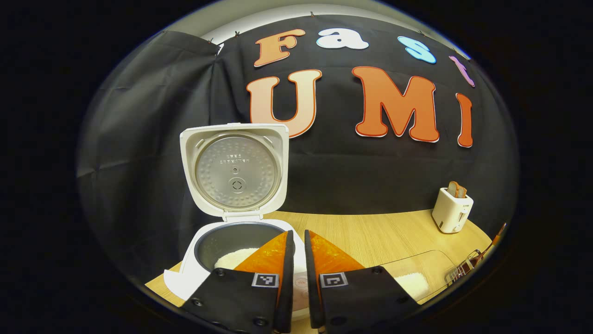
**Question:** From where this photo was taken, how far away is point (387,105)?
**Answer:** 39.1 cm

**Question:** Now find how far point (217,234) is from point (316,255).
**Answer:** 29.7 cm

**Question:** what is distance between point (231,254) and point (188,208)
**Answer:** 45.7 cm

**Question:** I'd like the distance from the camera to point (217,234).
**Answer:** 28.2 cm

